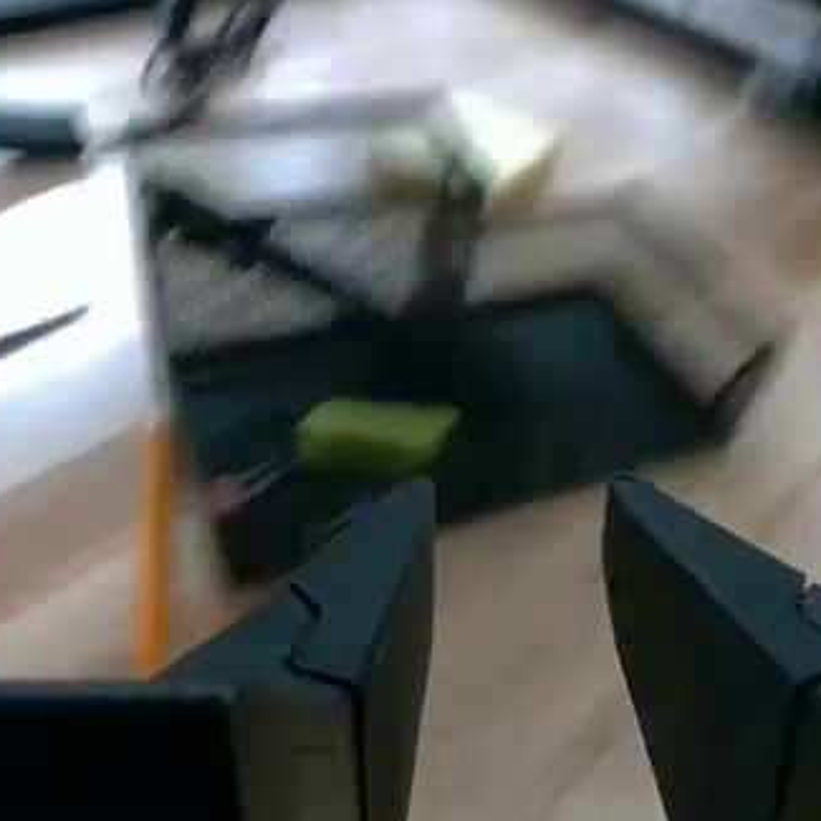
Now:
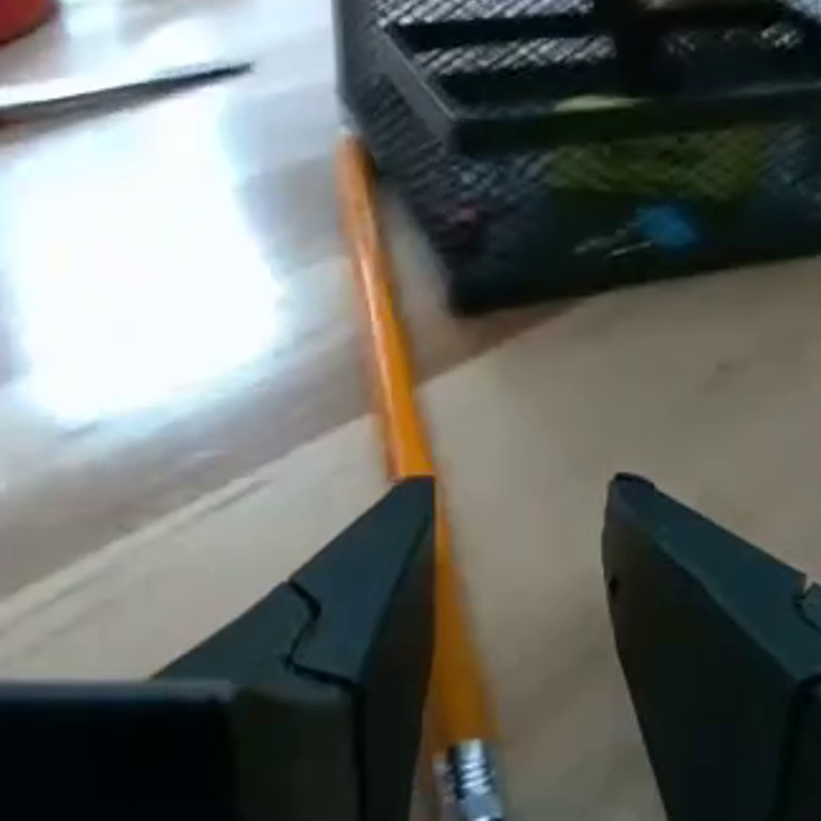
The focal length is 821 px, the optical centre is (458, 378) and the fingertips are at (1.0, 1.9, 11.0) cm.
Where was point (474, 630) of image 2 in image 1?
out of view
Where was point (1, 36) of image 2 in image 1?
out of view
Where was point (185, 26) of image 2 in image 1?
[29, 248]
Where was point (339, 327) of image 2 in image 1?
[128, 616]
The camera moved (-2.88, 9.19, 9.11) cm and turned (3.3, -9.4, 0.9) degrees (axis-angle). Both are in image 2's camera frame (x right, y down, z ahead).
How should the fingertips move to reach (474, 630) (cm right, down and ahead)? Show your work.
Same point in image 1: out of view, so can't triangulate
Depth by eye ≈ 10.7 cm
Right of the camera = (x - centre x) · depth / focal length = (474 - 458) · 10.7 / 821 = 0.2 cm
Down from the camera = (y - centre y) · depth / focal length = (630 - 378) · 10.7 / 821 = 3.3 cm
Offset = (right, down, depth) - fingertips = (0.2, 3.3, 10.7) - (1.0, 1.9, 11.0) = (-0.8, 1.4, -0.3) cm
If I closed now, would that point be between the fingertips? maybe
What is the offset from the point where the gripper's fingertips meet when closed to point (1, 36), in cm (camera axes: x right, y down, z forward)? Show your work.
Same point in image 1: out of view, so can't triangulate
Depth by eye ≈ 25.9 cm
Right of the camera ≈ -14.6 cm
Down from the camera ≈ -10.9 cm
Offset = (right, down, depth) - fingertips = (-14.6, -10.9, 25.9) - (1.0, 1.9, 11.0) = (-15.6, -12.8, 14.9) cm
If I closed now, would that point be between the fingertips? no
